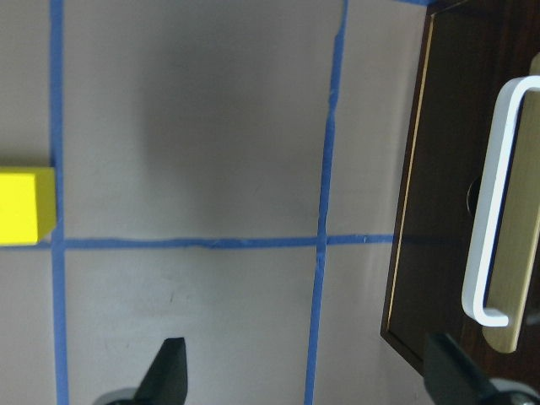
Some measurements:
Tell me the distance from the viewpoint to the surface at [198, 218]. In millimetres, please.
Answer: That's 360 mm.
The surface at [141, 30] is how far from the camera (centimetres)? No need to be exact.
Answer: The surface at [141, 30] sits about 32 cm away.
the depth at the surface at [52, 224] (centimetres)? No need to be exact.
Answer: That's 32 cm.
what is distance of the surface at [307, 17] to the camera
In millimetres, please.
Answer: About 355 mm from the camera.
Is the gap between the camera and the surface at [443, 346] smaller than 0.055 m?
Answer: no
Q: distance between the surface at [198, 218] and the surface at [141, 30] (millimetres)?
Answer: It comes to 165 mm.
